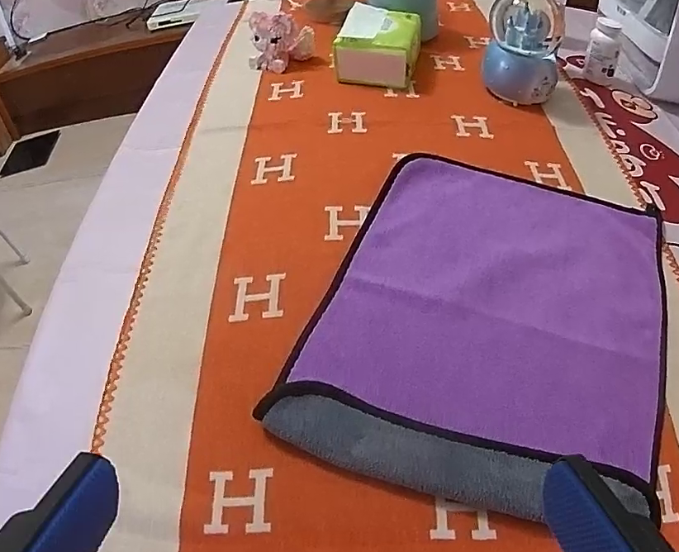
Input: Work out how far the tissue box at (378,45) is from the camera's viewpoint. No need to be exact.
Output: Approximately 61 centimetres.
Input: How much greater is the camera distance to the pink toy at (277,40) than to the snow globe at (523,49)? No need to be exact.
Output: Just about 9 centimetres.
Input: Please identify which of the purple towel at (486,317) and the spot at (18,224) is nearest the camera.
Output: Looks like the purple towel at (486,317).
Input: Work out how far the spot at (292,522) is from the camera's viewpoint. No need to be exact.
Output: 31 centimetres.
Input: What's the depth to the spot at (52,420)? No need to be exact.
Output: Maybe 36 centimetres.
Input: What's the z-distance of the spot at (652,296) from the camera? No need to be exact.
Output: I'd estimate 41 centimetres.
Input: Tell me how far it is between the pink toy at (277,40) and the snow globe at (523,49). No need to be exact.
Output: I get 34 centimetres.
